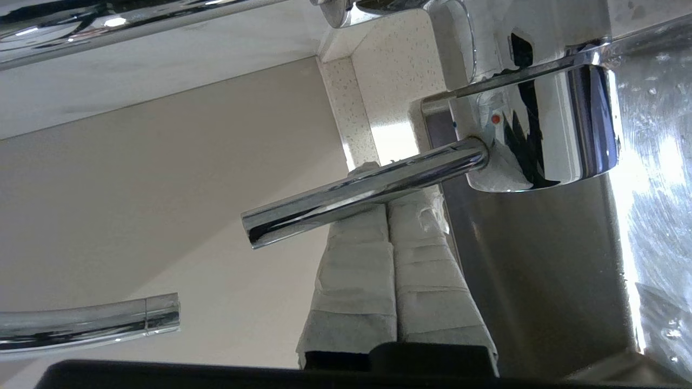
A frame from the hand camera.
the surface at x=177, y=196 depth from viewpoint = 48.9 cm
the surface at x=232, y=127 depth estimate = 49.0 cm
viewer distance to the surface at x=291, y=274 = 53.1 cm
the surface at x=194, y=293 depth from viewpoint = 50.8 cm
depth at the surface at x=234, y=85 = 48.4 cm
the surface at x=130, y=129 distance from lens = 47.0 cm
the surface at x=210, y=153 range from camera = 49.0 cm
